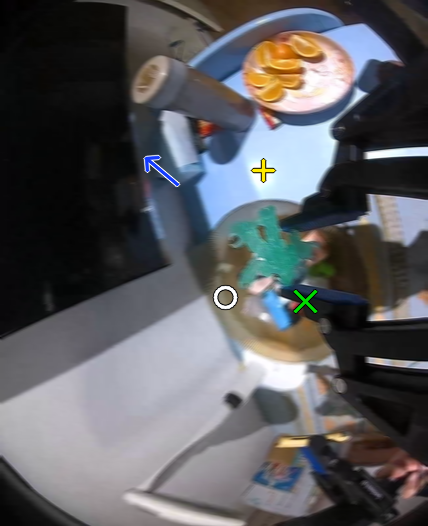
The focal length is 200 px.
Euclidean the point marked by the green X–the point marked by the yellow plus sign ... 10.9 inches.
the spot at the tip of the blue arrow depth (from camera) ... 13.9 inches.
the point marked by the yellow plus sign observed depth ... 12.2 inches.
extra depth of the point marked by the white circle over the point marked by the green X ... 11.8 inches.
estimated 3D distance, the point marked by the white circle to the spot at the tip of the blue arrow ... 13.0 inches.
